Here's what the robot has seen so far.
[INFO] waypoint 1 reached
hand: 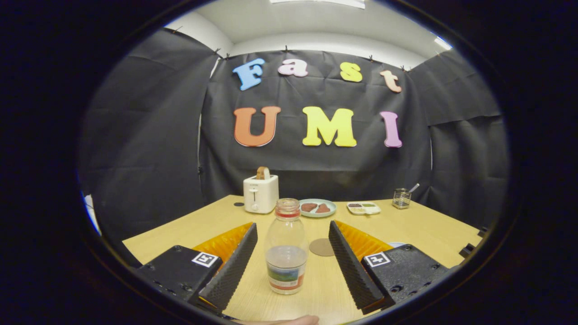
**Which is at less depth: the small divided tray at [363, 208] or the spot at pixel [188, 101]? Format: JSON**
{"estimate": "small divided tray at [363, 208]"}

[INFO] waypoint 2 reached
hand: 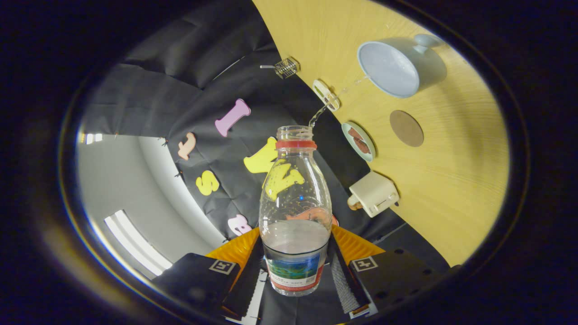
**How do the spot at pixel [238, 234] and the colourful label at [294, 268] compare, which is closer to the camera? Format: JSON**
{"estimate": "colourful label at [294, 268]"}

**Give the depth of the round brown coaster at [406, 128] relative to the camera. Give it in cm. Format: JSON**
{"estimate_cm": 21.3}

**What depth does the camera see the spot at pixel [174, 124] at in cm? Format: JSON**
{"estimate_cm": 101.0}

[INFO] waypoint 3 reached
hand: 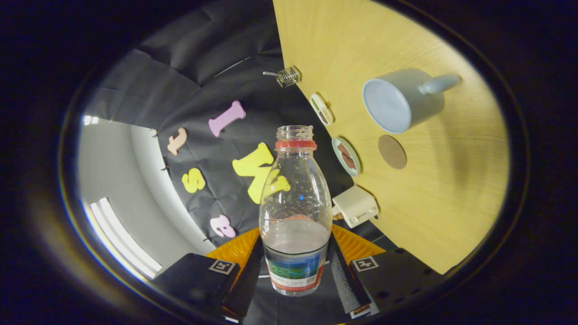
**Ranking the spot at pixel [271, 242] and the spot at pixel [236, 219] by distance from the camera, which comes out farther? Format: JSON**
{"estimate": "spot at pixel [236, 219]"}

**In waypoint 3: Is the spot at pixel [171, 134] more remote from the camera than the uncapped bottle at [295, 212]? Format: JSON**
{"estimate": true}

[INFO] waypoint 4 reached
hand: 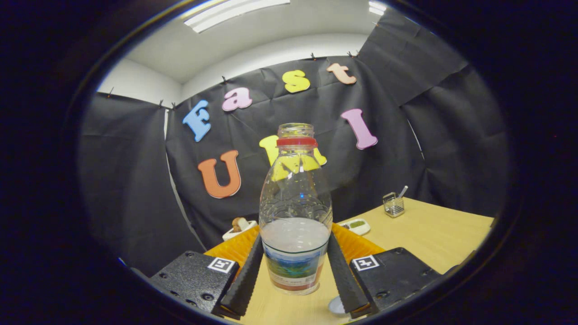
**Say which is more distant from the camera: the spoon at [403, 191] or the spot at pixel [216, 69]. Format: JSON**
{"estimate": "spot at pixel [216, 69]"}

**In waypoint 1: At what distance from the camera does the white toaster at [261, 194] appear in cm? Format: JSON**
{"estimate_cm": 57.0}

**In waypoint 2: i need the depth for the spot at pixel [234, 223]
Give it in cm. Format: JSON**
{"estimate_cm": 113.1}

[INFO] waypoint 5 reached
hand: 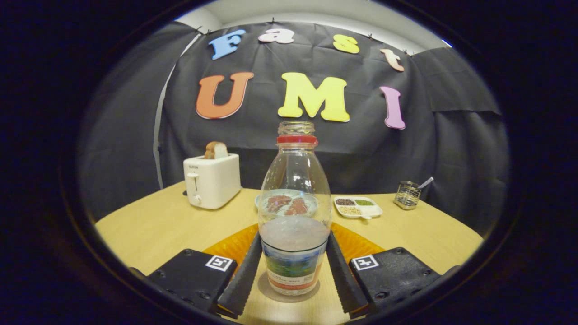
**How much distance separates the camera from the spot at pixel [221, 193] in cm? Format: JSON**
{"estimate_cm": 38.5}

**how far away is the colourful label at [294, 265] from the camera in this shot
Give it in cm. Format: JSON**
{"estimate_cm": 9.0}

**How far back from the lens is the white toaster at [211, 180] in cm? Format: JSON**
{"estimate_cm": 34.8}

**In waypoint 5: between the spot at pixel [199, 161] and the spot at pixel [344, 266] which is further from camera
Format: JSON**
{"estimate": "spot at pixel [199, 161]"}

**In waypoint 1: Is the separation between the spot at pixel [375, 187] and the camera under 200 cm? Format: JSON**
{"estimate": true}

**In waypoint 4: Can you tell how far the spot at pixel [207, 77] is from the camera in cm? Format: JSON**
{"estimate_cm": 114.4}

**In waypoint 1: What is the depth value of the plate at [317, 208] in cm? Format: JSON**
{"estimate_cm": 60.3}

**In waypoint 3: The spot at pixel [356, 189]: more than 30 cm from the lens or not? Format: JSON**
{"estimate": true}

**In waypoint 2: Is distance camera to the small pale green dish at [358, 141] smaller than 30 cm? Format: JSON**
{"estimate": false}

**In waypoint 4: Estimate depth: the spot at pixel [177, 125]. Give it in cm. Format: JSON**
{"estimate_cm": 92.7}

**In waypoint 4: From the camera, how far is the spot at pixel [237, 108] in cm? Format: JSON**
{"estimate_cm": 92.6}

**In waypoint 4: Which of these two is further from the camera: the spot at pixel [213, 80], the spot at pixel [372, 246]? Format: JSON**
{"estimate": "spot at pixel [213, 80]"}

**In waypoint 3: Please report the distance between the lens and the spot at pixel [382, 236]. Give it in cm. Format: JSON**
{"estimate_cm": 80.7}

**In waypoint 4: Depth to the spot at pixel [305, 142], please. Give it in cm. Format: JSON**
{"estimate_cm": 9.9}

